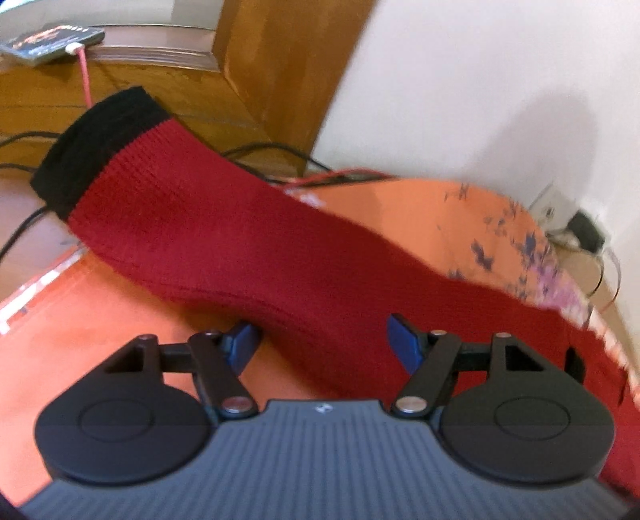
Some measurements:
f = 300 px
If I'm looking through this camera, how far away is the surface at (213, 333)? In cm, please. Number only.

9.9

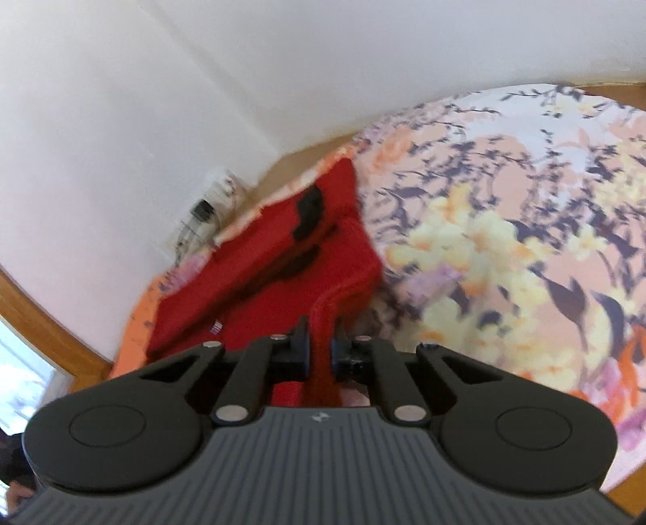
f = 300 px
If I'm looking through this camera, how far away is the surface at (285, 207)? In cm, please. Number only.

48.5

